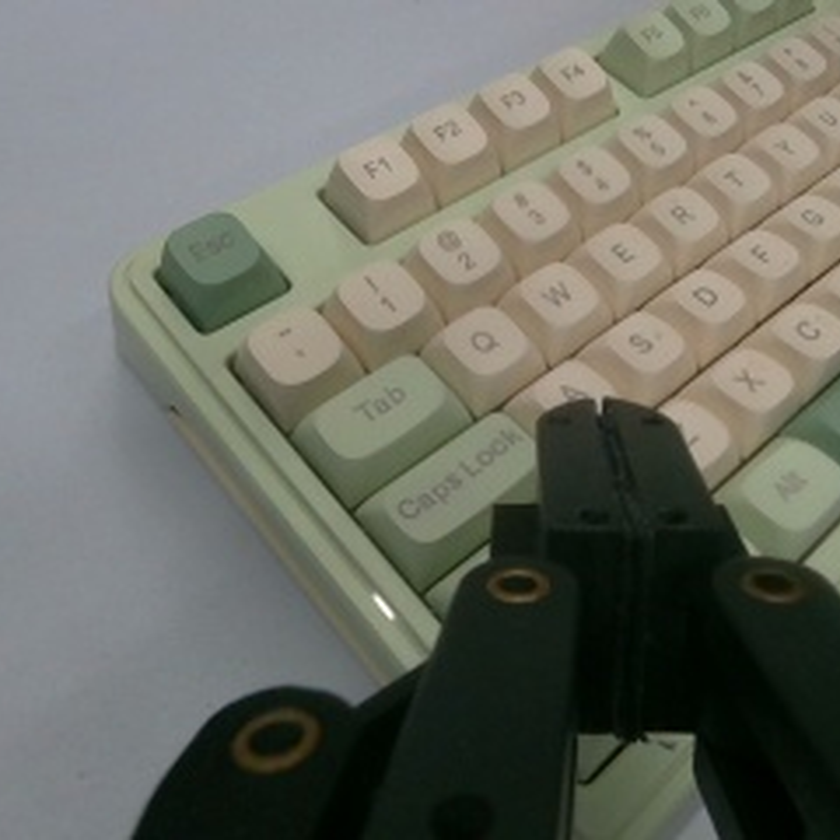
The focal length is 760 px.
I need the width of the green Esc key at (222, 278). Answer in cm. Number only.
1.8
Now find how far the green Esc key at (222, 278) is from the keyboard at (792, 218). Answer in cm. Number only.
12.0
